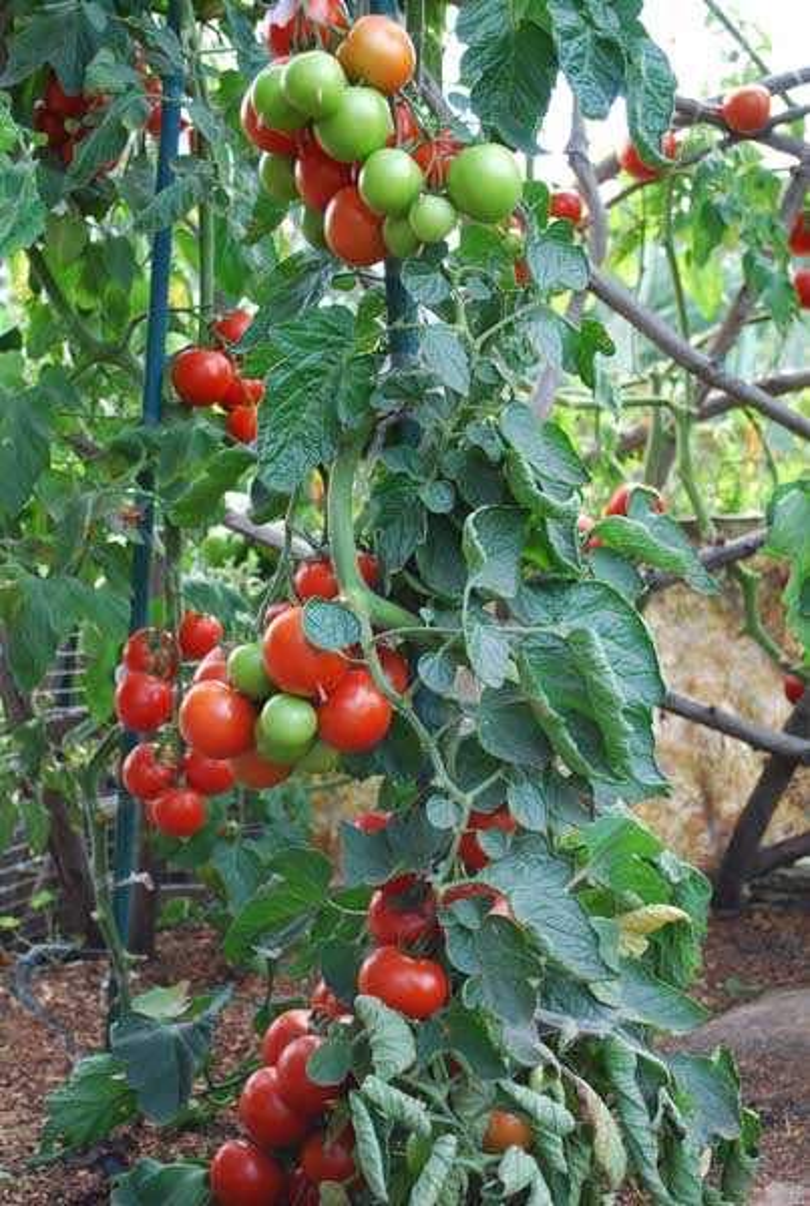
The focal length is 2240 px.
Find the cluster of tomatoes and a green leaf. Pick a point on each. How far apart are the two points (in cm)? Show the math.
Cluster of tomatoes: at (153, 712), depth ≈ 217.3 cm
Green leaf: at (308, 394), depth ≈ 164.1 cm
Difference across the image ≈ 31.2 cm
Depth difference = 217.3 - 164.1 = 53.2 cm
Straight-line distance = √(difference across the image² + depth difference²) = √(31.2² + 53.2²) = 61.7 cm
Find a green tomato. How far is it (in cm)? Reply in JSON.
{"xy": [485, 181], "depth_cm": 157.1}
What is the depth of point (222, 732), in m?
1.638
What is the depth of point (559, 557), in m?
1.693
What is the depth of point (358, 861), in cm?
168.7
